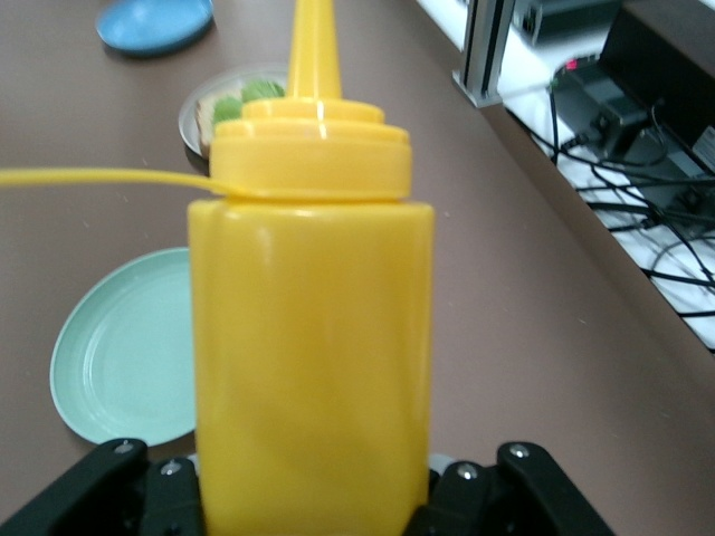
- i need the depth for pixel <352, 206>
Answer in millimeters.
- 77 mm.
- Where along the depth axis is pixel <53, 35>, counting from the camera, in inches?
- 31.2 in.
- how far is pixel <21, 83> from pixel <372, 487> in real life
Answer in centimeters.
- 91.0 cm.
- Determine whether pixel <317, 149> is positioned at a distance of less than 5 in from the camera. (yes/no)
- Yes.
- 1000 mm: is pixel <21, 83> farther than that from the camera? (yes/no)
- No.
